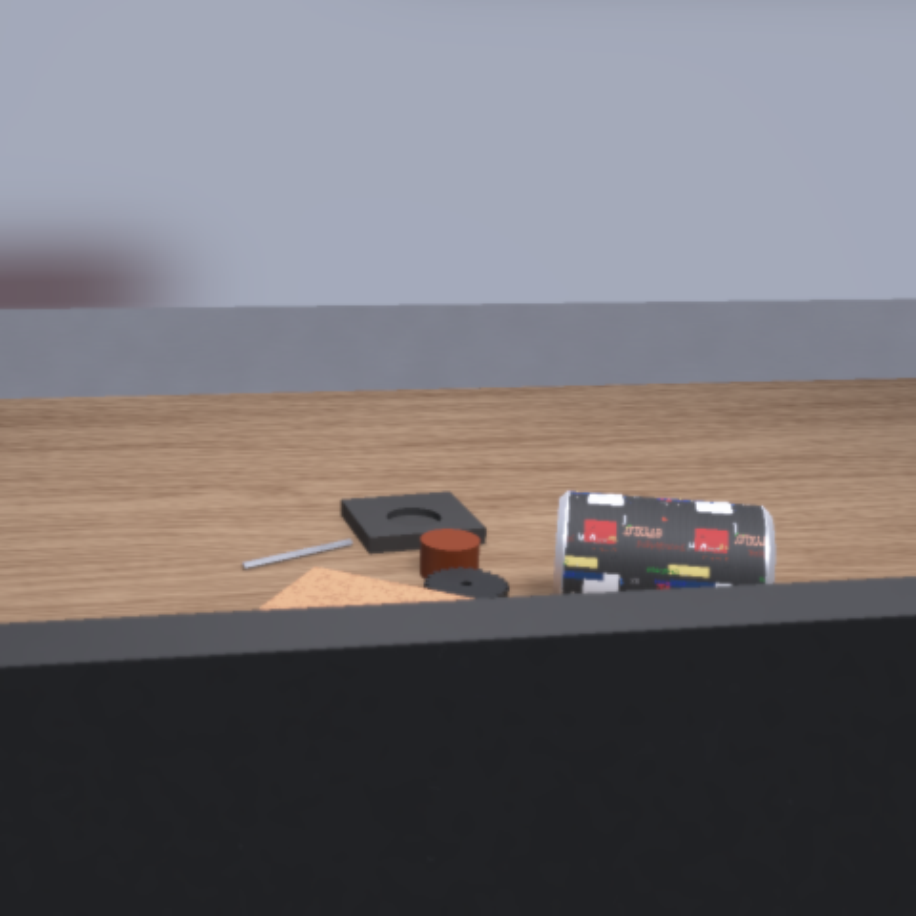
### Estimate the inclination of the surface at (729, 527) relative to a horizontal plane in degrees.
29°

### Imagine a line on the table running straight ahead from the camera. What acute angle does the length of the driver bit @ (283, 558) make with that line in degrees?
52°

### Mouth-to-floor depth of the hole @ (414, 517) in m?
0.005 m

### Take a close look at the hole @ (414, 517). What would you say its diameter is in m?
0.036 m

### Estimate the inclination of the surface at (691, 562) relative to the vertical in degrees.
28°

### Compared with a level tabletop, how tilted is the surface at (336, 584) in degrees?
0°

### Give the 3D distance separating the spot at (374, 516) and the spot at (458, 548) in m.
0.095 m

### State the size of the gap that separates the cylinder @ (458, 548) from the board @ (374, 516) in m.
0.024 m

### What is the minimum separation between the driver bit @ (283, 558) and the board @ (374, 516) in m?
0.007 m

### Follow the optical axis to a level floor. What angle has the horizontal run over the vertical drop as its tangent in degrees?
73°

